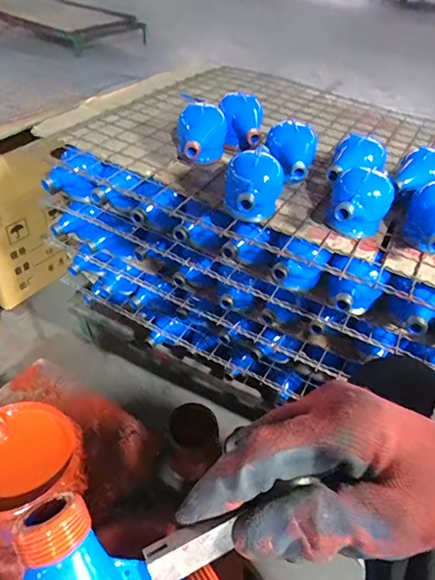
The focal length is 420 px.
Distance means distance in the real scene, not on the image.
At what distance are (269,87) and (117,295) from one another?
64.3 cm

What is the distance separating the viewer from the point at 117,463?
632 mm

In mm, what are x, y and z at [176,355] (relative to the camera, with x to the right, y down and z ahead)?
(-87, 137, 875)

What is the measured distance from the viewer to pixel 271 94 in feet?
3.373

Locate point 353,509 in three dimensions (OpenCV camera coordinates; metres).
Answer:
(0.054, 0.087, 0.165)

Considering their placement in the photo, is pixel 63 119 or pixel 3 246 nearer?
pixel 63 119

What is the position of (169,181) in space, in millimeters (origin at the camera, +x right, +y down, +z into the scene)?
(-79, -180, 688)

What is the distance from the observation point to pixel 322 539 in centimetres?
16.0

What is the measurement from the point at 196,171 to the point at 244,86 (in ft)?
1.511

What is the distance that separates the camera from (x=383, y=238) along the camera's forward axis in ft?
2.076

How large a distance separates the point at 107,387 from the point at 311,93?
2.888 ft

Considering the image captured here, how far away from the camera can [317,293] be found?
654 millimetres

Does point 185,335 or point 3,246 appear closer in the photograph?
point 185,335

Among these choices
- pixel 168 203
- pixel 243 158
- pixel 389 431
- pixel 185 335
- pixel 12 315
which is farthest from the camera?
pixel 12 315

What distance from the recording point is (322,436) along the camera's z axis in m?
0.171

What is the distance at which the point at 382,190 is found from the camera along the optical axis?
0.579 metres

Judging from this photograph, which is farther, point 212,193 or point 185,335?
point 185,335

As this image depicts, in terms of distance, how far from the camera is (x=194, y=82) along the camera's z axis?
1.042 meters

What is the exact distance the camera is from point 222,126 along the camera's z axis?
72.5 cm

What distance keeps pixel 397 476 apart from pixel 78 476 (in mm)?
430

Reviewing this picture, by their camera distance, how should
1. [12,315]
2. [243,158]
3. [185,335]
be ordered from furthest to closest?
[12,315] → [185,335] → [243,158]

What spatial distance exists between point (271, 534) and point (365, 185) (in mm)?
503

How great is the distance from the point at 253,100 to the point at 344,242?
0.320 m
